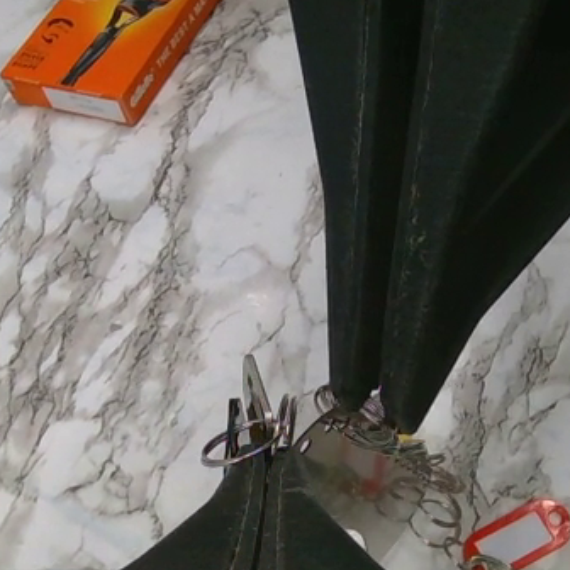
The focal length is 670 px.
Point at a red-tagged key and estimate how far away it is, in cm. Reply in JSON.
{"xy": [536, 528], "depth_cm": 28.4}
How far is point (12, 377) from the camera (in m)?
0.36
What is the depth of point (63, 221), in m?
0.41
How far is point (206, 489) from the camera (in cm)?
31.4
